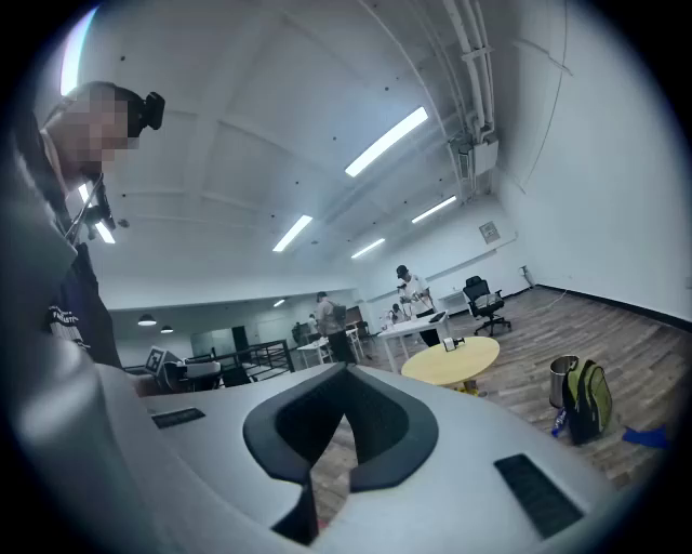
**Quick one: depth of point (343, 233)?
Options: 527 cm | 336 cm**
527 cm

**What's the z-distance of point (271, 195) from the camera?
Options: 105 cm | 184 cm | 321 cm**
321 cm

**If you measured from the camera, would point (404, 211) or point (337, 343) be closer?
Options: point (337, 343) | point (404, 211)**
point (337, 343)

